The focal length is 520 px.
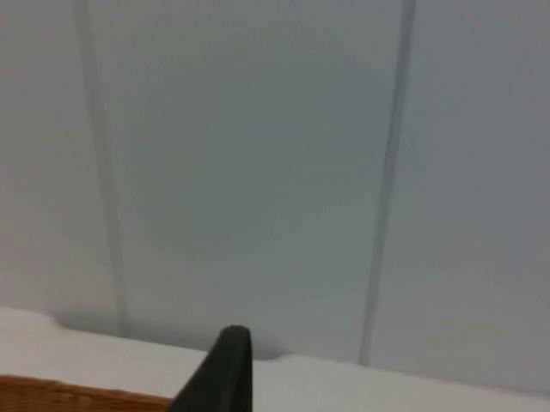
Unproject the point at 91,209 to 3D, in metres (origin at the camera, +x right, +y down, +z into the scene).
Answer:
(-0.275, -0.017, 0.793)

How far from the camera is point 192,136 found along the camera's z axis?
2.335 feet

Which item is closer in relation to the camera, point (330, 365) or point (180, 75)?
point (180, 75)

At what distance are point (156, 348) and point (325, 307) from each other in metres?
0.28

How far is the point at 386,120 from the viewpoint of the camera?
666mm

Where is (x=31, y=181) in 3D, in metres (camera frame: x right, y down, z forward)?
(-0.359, -0.058, 0.782)

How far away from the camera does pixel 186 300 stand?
854mm

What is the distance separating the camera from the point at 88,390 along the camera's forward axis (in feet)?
2.23

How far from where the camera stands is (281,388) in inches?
31.48

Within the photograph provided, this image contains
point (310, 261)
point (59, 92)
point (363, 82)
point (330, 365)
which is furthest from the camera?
point (330, 365)

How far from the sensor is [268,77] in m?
0.66

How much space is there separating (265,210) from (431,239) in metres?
0.24

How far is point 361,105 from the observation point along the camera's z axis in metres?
0.66

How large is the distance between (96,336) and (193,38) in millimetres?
512

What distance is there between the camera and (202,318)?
34.10 inches

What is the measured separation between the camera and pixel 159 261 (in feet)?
2.70

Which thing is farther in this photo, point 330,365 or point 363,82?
point 330,365

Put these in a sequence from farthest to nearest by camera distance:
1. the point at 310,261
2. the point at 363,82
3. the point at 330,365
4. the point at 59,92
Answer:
1. the point at 330,365
2. the point at 310,261
3. the point at 59,92
4. the point at 363,82

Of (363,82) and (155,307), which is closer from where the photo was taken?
(363,82)

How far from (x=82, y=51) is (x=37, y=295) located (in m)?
0.43

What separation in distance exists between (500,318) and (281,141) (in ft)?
1.38

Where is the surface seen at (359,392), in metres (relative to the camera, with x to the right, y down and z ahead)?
(0.131, 0.264, 0.807)

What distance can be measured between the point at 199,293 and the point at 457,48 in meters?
0.52
